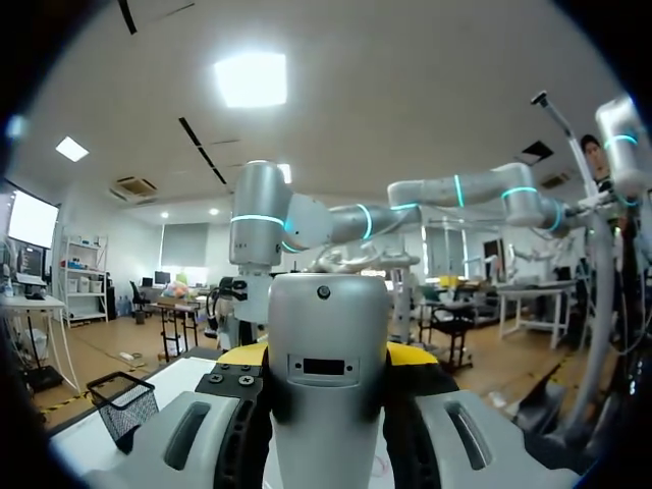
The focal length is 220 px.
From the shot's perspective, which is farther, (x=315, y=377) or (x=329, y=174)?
(x=329, y=174)

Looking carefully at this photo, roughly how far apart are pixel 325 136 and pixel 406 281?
6.273ft

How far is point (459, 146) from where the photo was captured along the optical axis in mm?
2246

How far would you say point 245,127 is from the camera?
2.00 meters

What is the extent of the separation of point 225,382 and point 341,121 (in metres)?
2.49

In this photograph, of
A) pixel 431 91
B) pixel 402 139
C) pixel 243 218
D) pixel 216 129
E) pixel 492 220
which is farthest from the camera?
pixel 492 220

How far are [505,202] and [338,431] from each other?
2.259 ft

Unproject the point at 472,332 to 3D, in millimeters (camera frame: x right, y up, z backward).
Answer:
(2377, -1362, -2896)

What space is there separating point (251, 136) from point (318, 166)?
114.1cm

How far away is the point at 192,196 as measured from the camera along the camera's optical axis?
354.9 cm

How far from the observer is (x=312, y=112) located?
6.233 ft

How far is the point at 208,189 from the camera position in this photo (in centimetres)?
343.4

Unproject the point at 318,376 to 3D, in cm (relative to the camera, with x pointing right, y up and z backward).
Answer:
(-0.5, -4.6, -7.0)

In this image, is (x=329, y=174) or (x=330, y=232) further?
(x=329, y=174)

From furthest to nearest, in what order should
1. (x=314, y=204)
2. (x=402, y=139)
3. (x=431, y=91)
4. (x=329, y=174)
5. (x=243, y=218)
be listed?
(x=329, y=174) > (x=402, y=139) > (x=431, y=91) > (x=314, y=204) > (x=243, y=218)

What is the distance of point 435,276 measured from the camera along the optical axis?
14.186 feet

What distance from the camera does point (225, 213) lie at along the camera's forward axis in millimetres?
4318

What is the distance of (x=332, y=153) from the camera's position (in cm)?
269.3

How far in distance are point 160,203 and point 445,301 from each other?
17.453 feet

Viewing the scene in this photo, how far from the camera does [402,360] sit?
3.21 inches

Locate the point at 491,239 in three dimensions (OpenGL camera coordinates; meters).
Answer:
(4.070, 0.306, -4.385)

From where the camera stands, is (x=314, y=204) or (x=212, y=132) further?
(x=212, y=132)

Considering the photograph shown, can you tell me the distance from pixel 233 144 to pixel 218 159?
456 millimetres
